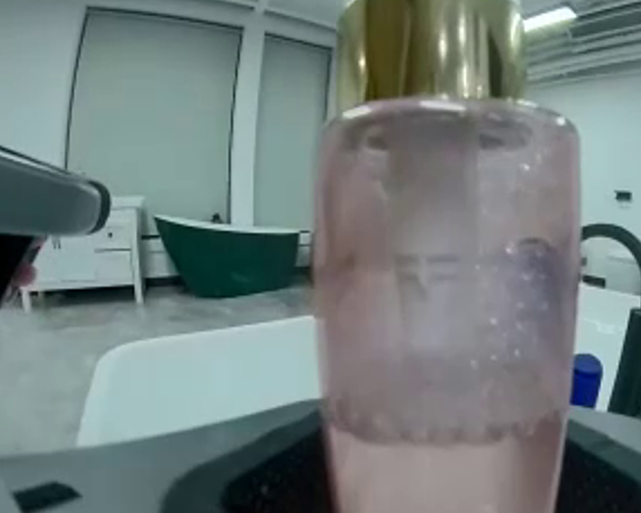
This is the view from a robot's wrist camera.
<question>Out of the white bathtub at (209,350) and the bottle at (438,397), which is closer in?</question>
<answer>The bottle is nearer the lens.</answer>
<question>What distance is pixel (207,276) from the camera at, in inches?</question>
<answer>115.1 inches or so.</answer>
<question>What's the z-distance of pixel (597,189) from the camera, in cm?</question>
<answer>Pixel (597,189) sits about 271.5 centimetres away.</answer>
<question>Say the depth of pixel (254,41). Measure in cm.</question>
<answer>I'd say 321.1 centimetres.</answer>
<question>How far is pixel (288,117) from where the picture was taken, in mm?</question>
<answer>Estimated at 3638 millimetres.</answer>
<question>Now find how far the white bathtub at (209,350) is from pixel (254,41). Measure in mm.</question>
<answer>My estimate is 3429 millimetres.</answer>
